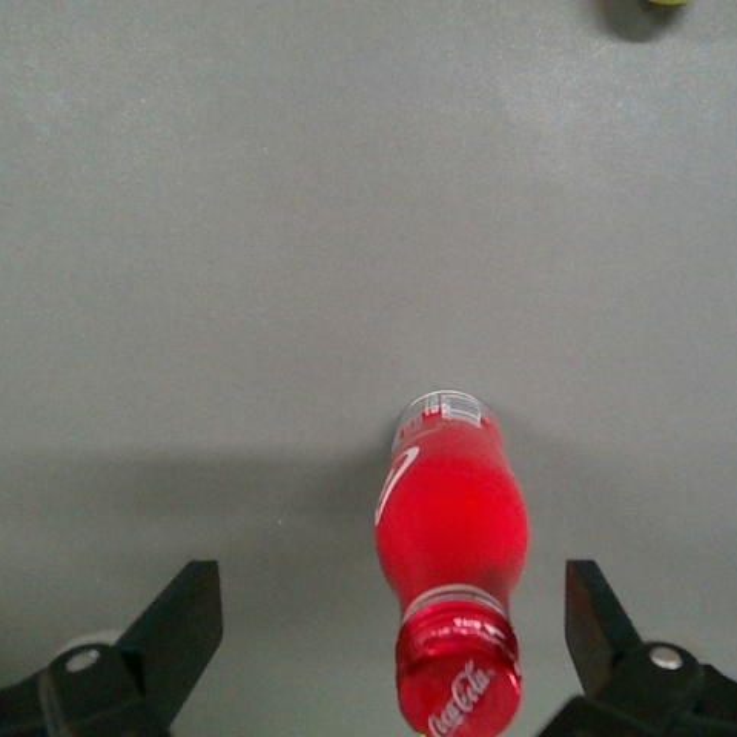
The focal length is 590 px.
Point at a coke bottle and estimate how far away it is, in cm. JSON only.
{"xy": [452, 528], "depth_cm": 17.2}
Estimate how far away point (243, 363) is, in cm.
29.4
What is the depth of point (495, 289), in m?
0.290
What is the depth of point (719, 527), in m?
0.312
